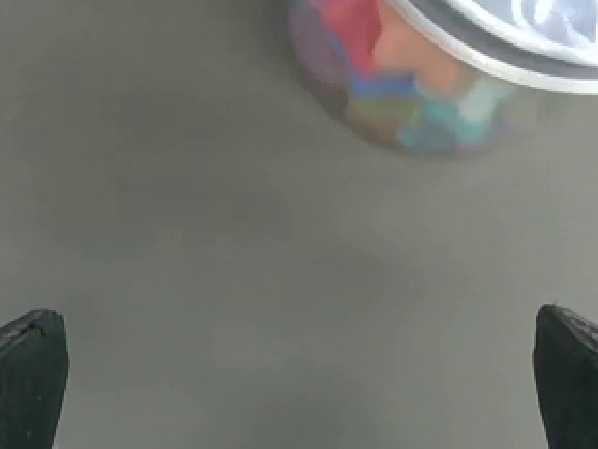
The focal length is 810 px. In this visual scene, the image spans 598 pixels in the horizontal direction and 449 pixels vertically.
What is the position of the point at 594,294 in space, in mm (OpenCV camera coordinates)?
(81, 19, 220)

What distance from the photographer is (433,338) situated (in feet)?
0.702

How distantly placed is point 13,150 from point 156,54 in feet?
0.143

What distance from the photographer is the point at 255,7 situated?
0.696 ft

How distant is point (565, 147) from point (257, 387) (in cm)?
10.5

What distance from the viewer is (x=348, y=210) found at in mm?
213

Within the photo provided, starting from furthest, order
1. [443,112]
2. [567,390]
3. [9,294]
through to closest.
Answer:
[9,294], [443,112], [567,390]

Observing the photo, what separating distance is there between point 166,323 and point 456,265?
7.8cm

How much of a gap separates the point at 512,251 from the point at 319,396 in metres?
0.064

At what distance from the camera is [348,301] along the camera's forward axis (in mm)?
212

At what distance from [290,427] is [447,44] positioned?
11.8 centimetres

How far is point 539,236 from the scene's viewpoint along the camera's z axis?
0.219 metres

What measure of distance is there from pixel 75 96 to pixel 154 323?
6.1cm

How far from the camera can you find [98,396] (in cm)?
20.3

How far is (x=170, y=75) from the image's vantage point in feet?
0.684

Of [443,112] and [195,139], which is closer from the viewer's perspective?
[443,112]

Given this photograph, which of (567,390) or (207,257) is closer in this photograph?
(567,390)

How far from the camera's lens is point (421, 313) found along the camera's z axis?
0.214 m

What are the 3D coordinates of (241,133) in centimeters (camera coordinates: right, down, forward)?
(-1.5, -2.4, 21.0)

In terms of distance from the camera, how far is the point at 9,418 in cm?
12.1

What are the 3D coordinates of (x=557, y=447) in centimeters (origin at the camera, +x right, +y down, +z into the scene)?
(4.4, 3.8, 13.6)

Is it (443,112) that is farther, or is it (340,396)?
(340,396)

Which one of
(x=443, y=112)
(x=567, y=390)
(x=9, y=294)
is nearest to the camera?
(x=567, y=390)
